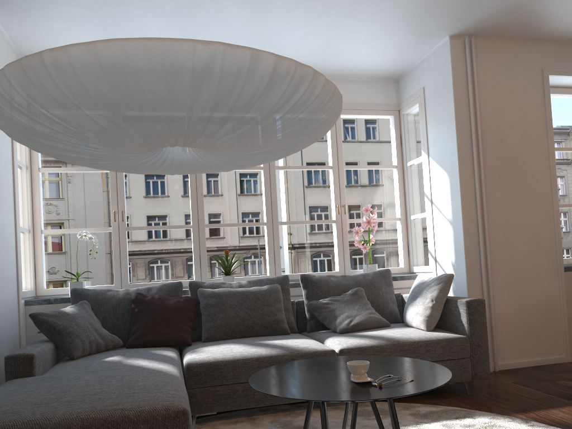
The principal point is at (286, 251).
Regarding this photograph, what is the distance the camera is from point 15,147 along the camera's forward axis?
3.79 metres

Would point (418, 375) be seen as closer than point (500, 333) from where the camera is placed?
Yes

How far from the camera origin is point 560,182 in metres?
52.6

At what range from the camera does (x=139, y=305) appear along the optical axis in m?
3.62

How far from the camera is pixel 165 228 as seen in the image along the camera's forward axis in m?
4.44

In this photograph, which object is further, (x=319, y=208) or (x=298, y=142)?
(x=319, y=208)

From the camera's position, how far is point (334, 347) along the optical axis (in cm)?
326

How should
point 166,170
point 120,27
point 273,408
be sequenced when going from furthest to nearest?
point 120,27, point 273,408, point 166,170

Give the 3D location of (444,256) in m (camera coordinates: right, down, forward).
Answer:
(1.40, 0.04, 4.34)

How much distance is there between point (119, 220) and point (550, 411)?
3552mm

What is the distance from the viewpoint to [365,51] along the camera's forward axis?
432 cm

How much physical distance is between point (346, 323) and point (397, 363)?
1.40 meters

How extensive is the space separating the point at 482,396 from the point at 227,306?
74.5 inches

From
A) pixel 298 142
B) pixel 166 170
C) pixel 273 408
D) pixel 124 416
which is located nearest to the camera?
pixel 124 416

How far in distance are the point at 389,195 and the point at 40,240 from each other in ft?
169

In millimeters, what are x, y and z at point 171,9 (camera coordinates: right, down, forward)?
(-799, -1691, 3454)

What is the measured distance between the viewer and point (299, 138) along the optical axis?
214 centimetres

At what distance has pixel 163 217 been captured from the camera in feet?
194

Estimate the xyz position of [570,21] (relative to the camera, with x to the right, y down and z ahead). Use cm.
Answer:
(229, -185, 398)

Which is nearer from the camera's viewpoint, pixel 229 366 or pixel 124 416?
pixel 124 416

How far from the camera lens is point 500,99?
4200 mm

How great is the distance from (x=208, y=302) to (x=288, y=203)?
52.3 m

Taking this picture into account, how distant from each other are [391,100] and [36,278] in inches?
147
